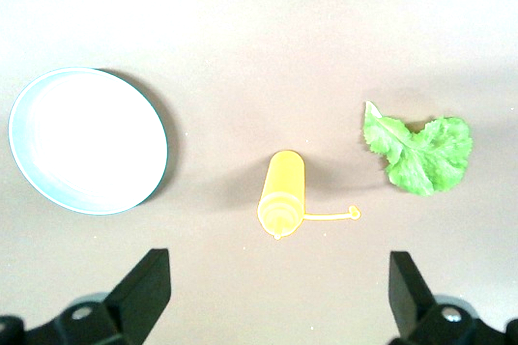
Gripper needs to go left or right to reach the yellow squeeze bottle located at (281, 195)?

Left.

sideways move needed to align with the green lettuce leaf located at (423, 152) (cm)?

16.9 cm right.

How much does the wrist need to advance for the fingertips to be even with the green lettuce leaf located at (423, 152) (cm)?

33.7 cm.

